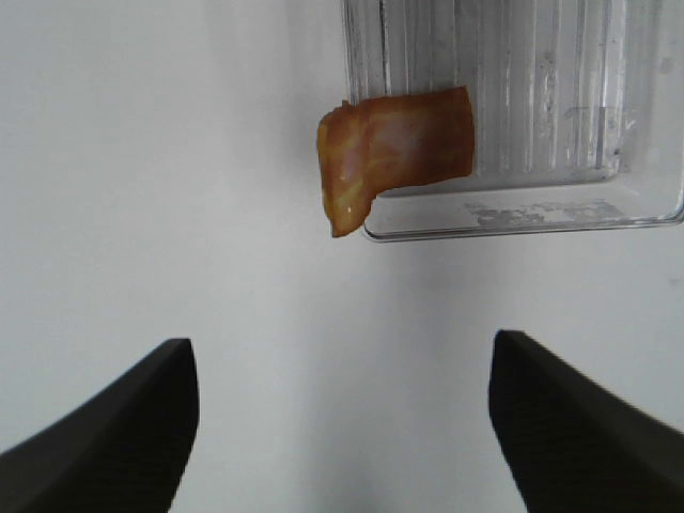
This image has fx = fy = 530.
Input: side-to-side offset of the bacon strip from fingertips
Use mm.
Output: 21 millimetres right
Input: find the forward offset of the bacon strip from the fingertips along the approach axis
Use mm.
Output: around 140 millimetres
